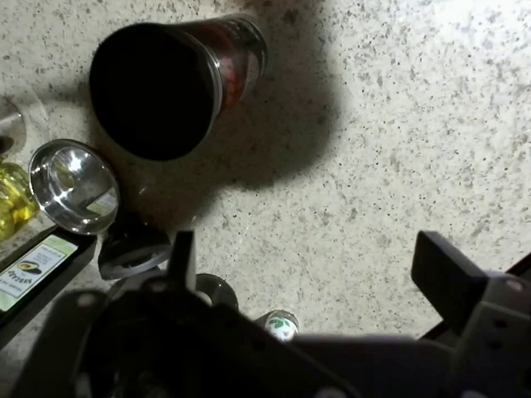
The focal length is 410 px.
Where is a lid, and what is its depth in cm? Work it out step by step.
Pixel: (74, 188)
Edge pixels: (39, 147), (110, 225)
Size in the image = sqrt((110 - 39)^2 + (225 - 147)^2) = 105 px
True size: about 13.2 cm
Distance from the camera = focal length * true size / size in the image = 410 * 13.2 / 105 = 51.5 cm
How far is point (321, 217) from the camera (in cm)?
47.5
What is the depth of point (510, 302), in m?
0.106
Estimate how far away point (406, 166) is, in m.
0.425
